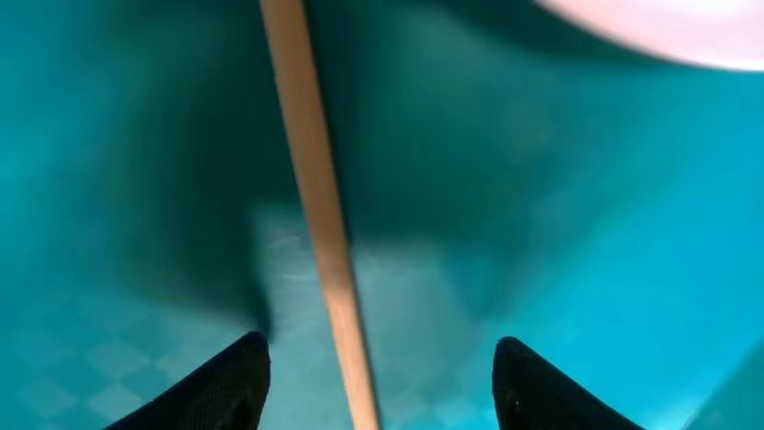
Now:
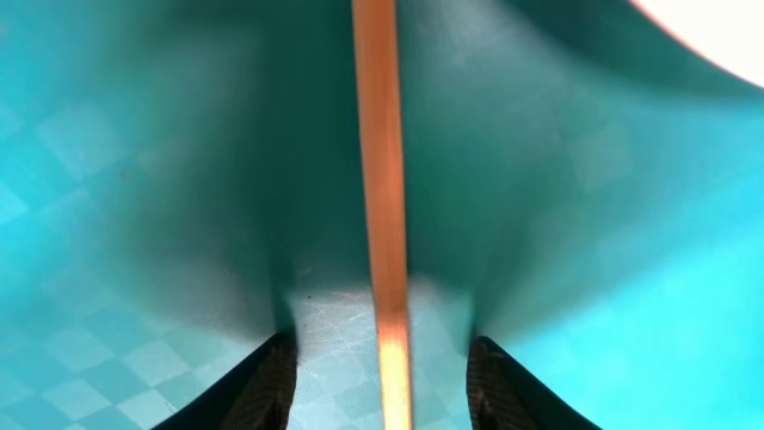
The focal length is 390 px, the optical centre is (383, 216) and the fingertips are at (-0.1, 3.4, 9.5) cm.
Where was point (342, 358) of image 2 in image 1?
[309, 333]
